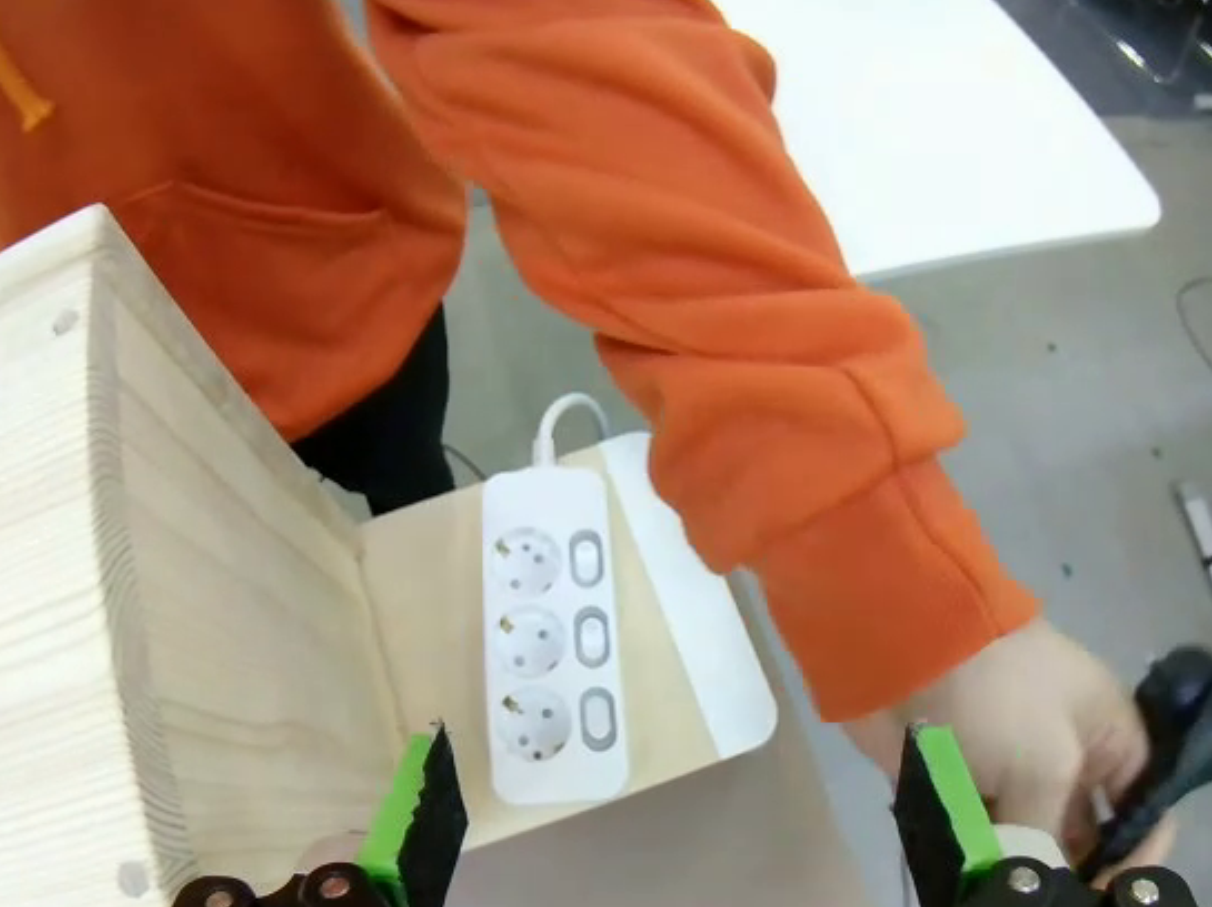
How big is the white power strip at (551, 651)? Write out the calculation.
Real size ≈ 17.5 cm
Edges: (539, 468), (562, 800)
Apparent size = sqrt((562 - 539)^2 + (800 - 468)^2) = 333 px
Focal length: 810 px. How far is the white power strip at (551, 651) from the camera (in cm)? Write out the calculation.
Depth = focal length * real size / apparent size = 810 * 17.5 / 333 = 42.6 cm
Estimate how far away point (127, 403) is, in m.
0.181
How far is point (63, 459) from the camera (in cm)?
15.5
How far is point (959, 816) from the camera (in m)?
0.106
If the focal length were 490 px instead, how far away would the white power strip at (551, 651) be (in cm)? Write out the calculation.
Depth = focal length * real size / apparent size = 490 * 17.5 / 333 = 25.8 cm
